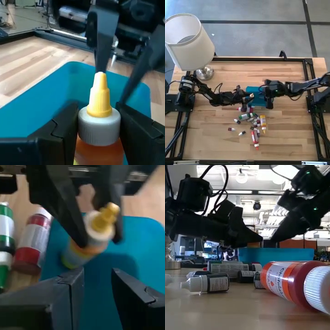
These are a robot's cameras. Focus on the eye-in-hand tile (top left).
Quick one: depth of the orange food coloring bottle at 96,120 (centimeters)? 8.6
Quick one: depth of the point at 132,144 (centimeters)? 7.9
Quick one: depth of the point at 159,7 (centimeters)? 14.8
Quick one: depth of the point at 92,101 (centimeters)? 9.0
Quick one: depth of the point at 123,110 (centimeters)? 9.0
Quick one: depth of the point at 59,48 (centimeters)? 50.2
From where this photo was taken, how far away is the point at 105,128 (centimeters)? 8.4
